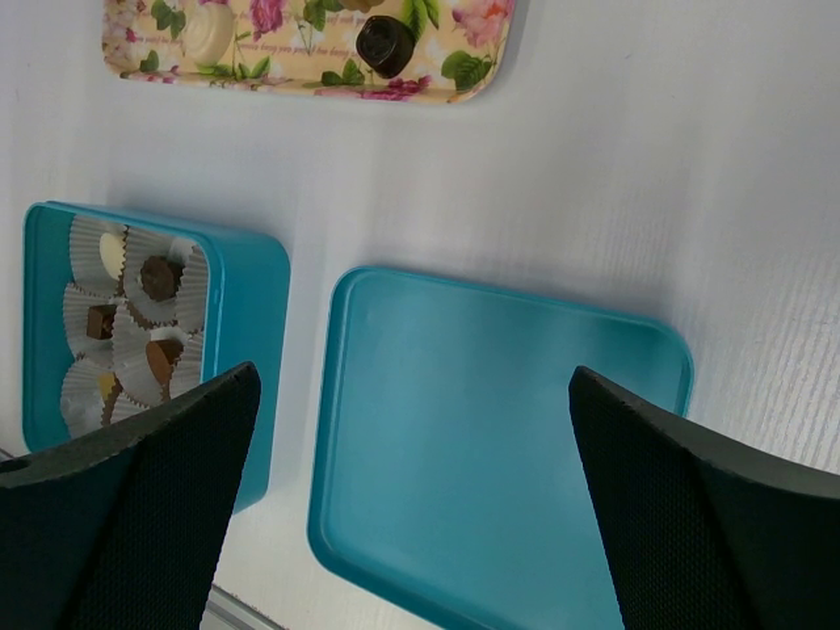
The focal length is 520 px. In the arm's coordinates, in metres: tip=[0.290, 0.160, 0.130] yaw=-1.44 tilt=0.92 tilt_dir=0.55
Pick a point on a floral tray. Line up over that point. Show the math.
Floral tray: pixel (293, 46)
Spot straight below the gripper: (527, 340)
Error right in the image ≈ -0.138 m
Error up in the image ≈ 0.163 m
Image right, in the arm's axes = (cos(yaw), sin(yaw)) = (cos(-1.44), sin(-1.44)) = (0.130, -0.991)
Image up, in the arm's axes = (-sin(yaw), cos(yaw)) = (0.991, 0.130)
Move = error right × image right + error up × image up = -0.138 × (0.130, -0.991) + 0.163 × (0.991, 0.130) = (0.144, 0.158) m
Goal = tip + move = (0.290, 0.160) + (0.144, 0.158) = (0.434, 0.318) m
Distance to move = √(0.144² + 0.158²) = 0.214 m
Lined up to begin with (within 0.02 m)? 0.214 ≥ 0.02, so no
